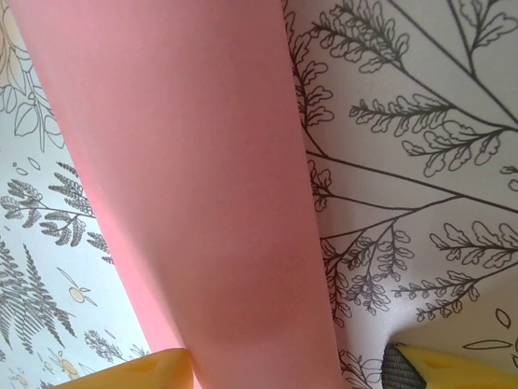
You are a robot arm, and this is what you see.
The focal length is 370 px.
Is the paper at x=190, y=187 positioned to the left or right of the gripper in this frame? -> left
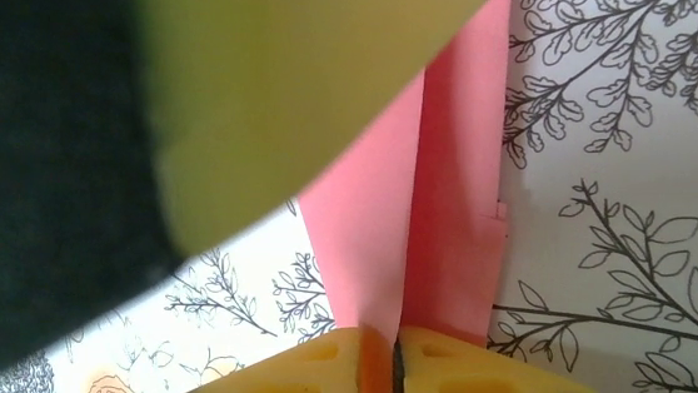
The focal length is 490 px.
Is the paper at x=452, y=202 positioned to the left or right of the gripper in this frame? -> right
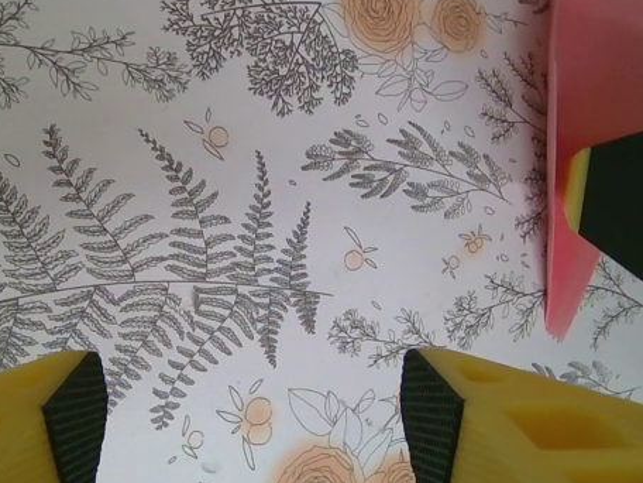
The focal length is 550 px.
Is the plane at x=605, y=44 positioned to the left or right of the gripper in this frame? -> right
